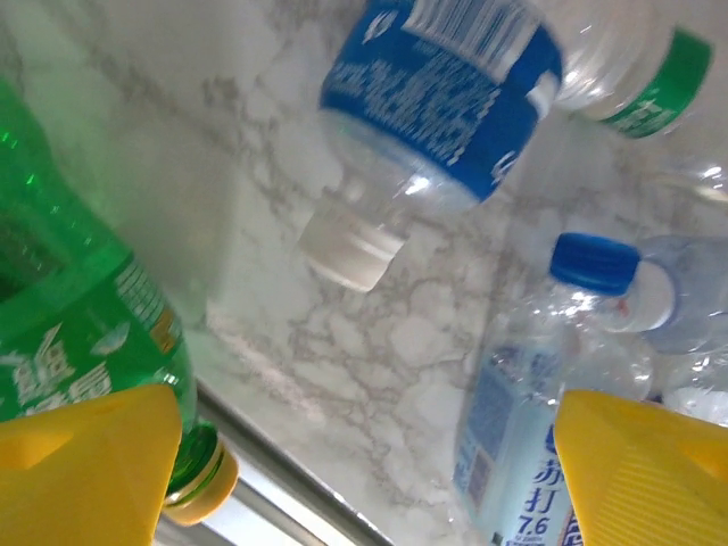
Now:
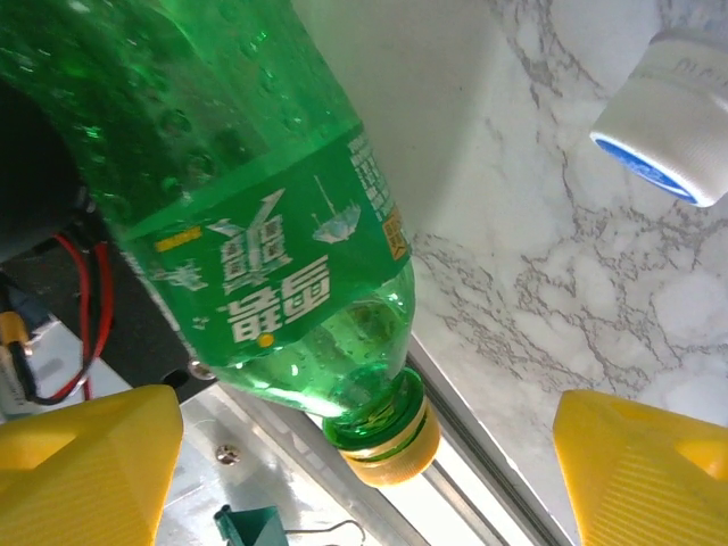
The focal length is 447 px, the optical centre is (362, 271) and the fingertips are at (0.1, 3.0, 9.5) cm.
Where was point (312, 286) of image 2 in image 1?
[95, 385]
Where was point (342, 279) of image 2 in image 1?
[121, 374]
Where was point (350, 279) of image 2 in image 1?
[128, 373]
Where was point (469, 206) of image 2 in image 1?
[241, 290]
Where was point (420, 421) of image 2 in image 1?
[216, 461]
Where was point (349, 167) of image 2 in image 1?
[116, 298]
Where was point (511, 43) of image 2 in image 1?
[250, 177]
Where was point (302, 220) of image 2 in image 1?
[80, 341]
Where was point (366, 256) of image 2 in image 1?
[139, 355]
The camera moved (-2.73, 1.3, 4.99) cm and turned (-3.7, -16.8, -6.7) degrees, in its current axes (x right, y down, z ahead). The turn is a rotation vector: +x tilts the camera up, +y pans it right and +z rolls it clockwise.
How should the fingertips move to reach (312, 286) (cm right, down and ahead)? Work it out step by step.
Same point in image 1: (95, 385)
Lens distortion: small
Without the rotation = (95, 385) rotated by (3.7, 16.8, 6.7) degrees = (244, 323)
Disparity in x = 244 − 312 = -68 px
Pixels from centre = 244 − 362 = -118 px
Depth = (focal length × move right − pixels from centre × move ahead) ÷ disparity = (447 × (-2.73) − (-118) × 4.99) ÷ (-68) = (-1220.31 − (-588.82)) ÷ (-68) = -631.49 ÷ (-68) = 9.3 cm
Right of the camera = (x − centre x) × depth ÷ focal length = (312 − 362) × 9.3 ÷ 447 = -1.0 cm
Down from the camera = (y − centre y) × depth ÷ focal length = (286 − 271) × 9.3 ÷ 447 = 0.3 cm
Offset = (right, down, depth) − fingertips = (-1.0, 0.3, 9.3) − (0.1, 3.0, 9.5) = (-1.1, -2.7, -0.2) cm
Between the fingers? no
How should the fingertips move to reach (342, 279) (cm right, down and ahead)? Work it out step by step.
Same point in image 1: (121, 374)
Lens distortion: small
Without the rotation = (121, 374) rotated by (3.7, 16.8, 6.7) degrees = (265, 317)
Disparity in x = 265 − 342 = -77 px
Pixels from centre = 265 − 362 = -97 px
Depth = (focal length × move right − pixels from centre × move ahead) ÷ disparity = (447 × (-2.73) − (-97) × 4.99) ÷ (-77) = (-1220.31 − (-484.03)) ÷ (-77) = -736.28 ÷ (-77) = 9.6 cm
Right of the camera = (x − centre x) × depth ÷ focal length = (342 − 362) × 9.6 ÷ 447 = -0.4 cm
Down from the camera = (y − centre y) × depth ÷ focal length = (279 − 271) × 9.6 ÷ 447 = 0.2 cm
Offset = (right, down, depth) − fingertips = (-0.4, 0.2, 9.6) − (0.1, 3.0, 9.5) = (-0.5, -2.8, 0.1) cm
Between the fingers? no
